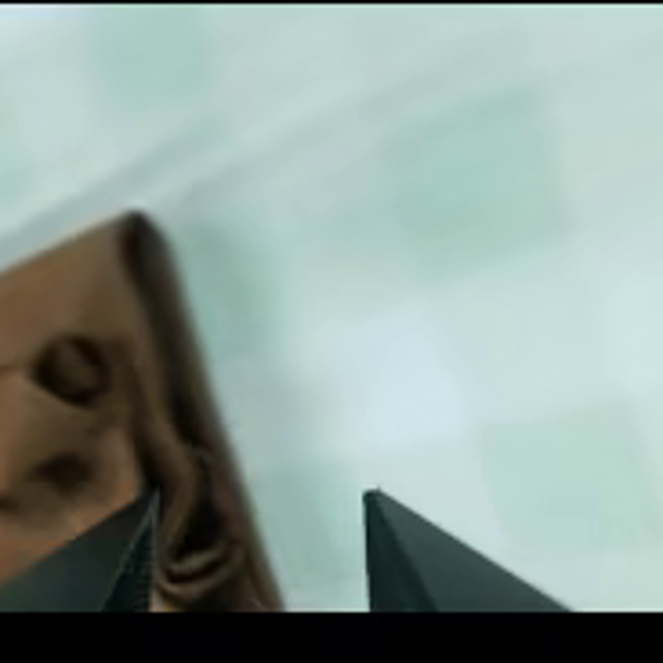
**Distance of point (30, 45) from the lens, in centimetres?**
26.7 cm

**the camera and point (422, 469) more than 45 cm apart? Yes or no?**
no

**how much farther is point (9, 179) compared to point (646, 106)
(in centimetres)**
9.7 cm

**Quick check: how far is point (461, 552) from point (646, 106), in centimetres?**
10.5 cm

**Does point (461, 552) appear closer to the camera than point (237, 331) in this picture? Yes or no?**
yes

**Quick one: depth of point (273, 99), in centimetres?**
23.1 cm

